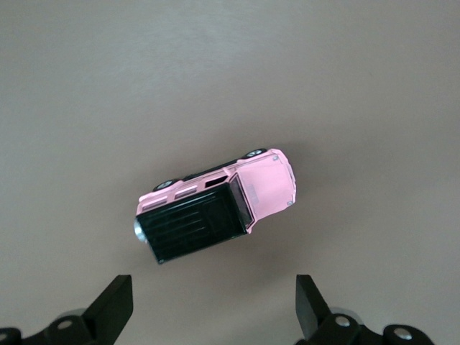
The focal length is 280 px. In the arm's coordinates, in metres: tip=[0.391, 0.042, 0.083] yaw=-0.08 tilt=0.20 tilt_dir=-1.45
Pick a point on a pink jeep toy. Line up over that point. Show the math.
Pink jeep toy: pixel (197, 211)
Going straight down, the gripper lands at: (215, 245)
Gap right in the image ≈ -0.012 m
Gap up in the image ≈ 0.027 m
Image right, in the arm's axes = (cos(yaw), sin(yaw)) = (cos(-0.08), sin(-0.08)) = (0.997, -0.080)
Image up, in the arm's axes = (-sin(yaw), cos(yaw)) = (0.080, 0.997)
Move = gap right × image right + gap up × image up = -0.012 × (0.997, -0.080) + 0.027 × (0.080, 0.997) = (-0.010, 0.028) m
Target = tip + move = (0.391, 0.042) + (-0.010, 0.028) = (0.381, 0.070) m
Distance to move = √((-0.010)² + 0.028²) = 0.030 m
Already lined up (within 0.02 m)? 0.030 ≥ 0.02, so no
